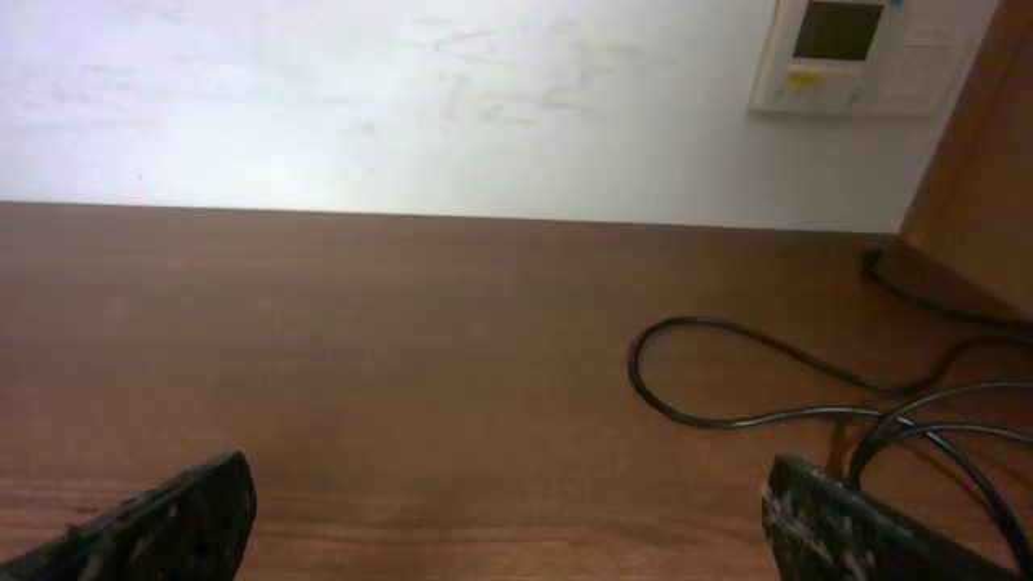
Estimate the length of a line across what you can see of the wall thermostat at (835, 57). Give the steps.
Real size ≈ 14.4 cm
Edges: (764, 57), (896, 57)
Size in pixels = 896 − 764 = 132 px
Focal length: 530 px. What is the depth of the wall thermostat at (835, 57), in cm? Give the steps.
Distance from the camera = focal length × real size / size in pixels = 530 × 14.4 / 132 = 57.8 cm
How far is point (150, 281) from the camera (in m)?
0.46
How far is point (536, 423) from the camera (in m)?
0.34
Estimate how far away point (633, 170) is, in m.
0.61
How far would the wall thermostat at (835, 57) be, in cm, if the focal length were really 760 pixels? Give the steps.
Distance from the camera = focal length × real size / size in pixels = 760 × 14.4 / 132 = 82.9 cm
